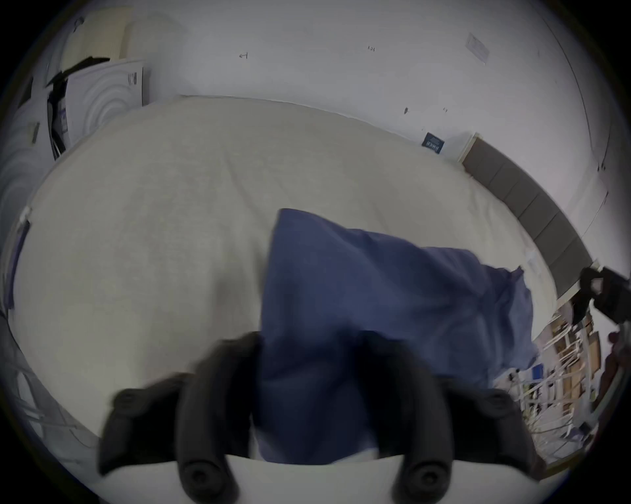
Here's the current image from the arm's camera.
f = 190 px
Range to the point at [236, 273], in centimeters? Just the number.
12.8
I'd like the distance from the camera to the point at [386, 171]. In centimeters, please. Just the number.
33.4
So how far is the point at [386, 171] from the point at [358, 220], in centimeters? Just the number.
20.4
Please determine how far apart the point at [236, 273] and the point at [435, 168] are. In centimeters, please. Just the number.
72.2
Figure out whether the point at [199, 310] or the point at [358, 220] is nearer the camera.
point at [199, 310]
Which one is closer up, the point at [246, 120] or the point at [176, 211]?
point at [176, 211]
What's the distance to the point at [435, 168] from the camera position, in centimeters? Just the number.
54.5
